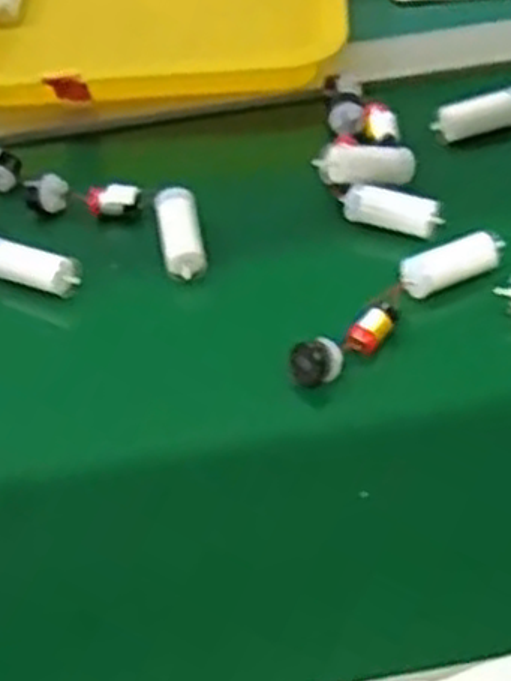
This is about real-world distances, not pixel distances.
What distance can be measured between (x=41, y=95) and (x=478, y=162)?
11.06 inches

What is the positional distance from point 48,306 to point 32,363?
0.037 metres

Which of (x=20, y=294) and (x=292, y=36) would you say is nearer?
(x=20, y=294)

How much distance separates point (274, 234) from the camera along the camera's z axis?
616mm

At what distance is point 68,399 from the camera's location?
1.870 ft

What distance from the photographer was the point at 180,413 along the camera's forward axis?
1.869ft

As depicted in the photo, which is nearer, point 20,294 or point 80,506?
point 80,506

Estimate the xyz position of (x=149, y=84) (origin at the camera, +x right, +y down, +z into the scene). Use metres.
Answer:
(-0.067, -0.160, 0.696)

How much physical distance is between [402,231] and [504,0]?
0.239 m

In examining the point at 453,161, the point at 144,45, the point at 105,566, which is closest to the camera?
the point at 105,566

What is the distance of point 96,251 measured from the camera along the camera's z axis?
0.620 m

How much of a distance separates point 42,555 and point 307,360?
0.159 metres

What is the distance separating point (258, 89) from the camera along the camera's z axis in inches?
27.38

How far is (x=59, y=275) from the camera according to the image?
576 millimetres

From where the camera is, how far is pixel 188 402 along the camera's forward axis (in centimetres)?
57.2

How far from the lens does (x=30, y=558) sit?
49.5cm

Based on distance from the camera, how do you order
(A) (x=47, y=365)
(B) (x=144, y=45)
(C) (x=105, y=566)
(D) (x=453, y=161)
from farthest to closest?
1. (B) (x=144, y=45)
2. (D) (x=453, y=161)
3. (A) (x=47, y=365)
4. (C) (x=105, y=566)

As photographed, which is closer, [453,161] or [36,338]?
[36,338]

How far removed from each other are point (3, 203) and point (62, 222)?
37 millimetres

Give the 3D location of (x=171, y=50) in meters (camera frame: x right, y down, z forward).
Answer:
(-0.053, -0.185, 0.714)

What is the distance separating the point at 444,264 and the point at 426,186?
0.107m

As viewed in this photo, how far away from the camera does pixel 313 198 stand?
0.625m

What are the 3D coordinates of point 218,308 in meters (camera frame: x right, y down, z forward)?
(-0.021, -0.017, 0.593)
